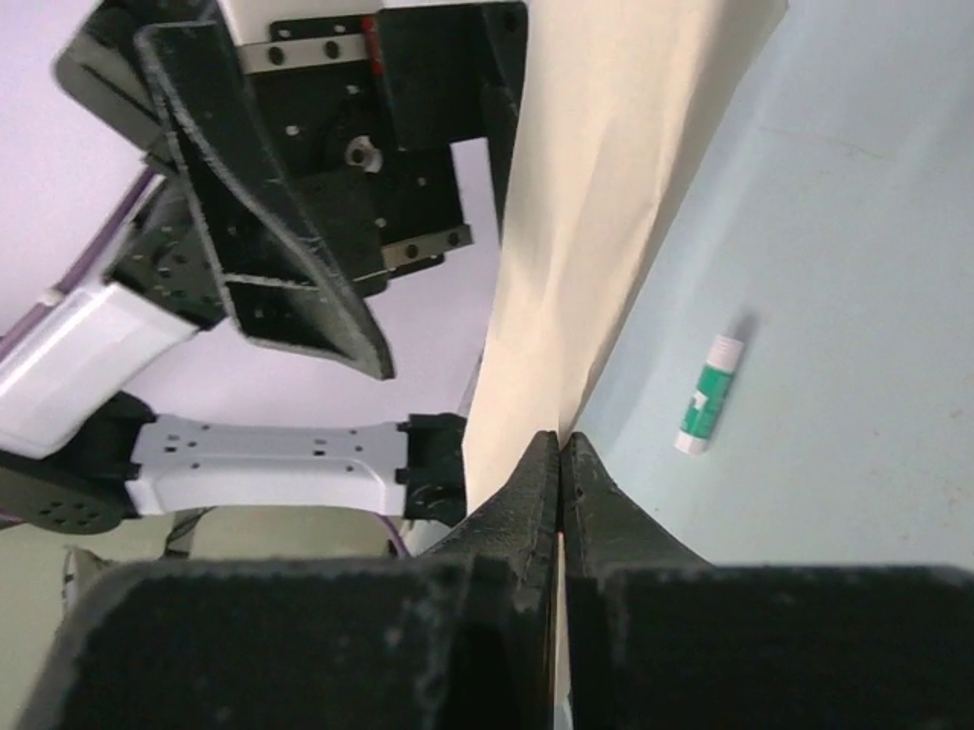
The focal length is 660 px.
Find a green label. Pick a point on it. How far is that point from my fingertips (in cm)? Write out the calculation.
Where the fingertips would meet: at (559, 443), depth: about 14.9 cm
Green label: at (711, 387), depth: about 42.7 cm
Forward = object depth - fingertip depth = 42.7 - 14.9 = 27.8 cm
Right of the fingertips: about 9.8 cm
Down from the fingertips: about -0.5 cm
Straight-line distance = sqrt(forward^2 + right^2 + down^2) = sqrt(27.8^2 + 9.8^2 + (-0.5)^2) = 29.5 cm
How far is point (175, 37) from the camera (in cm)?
19.6
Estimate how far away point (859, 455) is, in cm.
33.5
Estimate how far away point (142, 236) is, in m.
0.32
